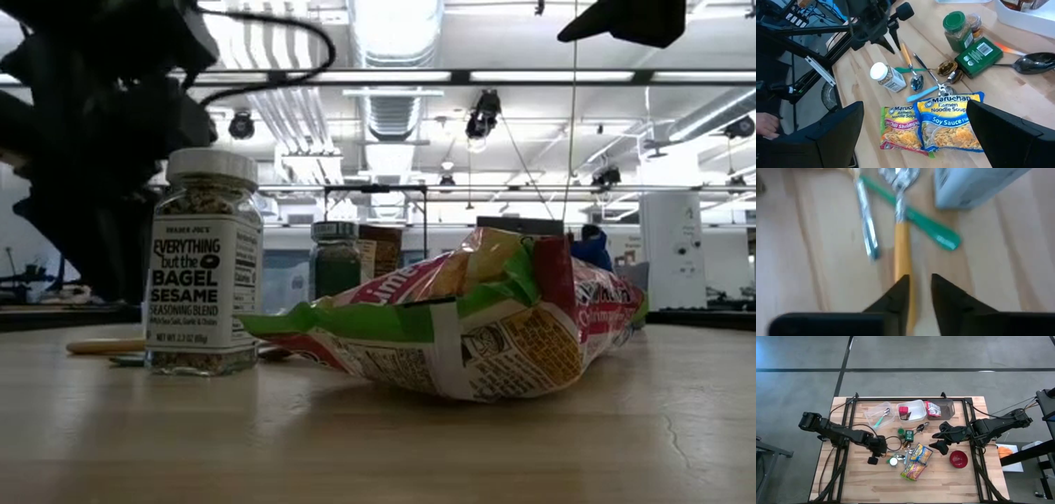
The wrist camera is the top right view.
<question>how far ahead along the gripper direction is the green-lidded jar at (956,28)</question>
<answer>About 21.7 cm.</answer>
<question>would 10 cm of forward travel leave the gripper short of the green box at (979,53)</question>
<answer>yes</answer>
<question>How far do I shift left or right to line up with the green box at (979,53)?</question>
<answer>15.0 cm to the right, more or less.</answer>
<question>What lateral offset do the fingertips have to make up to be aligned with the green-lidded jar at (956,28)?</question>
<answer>Looks like 8.8 cm to the right.</answer>
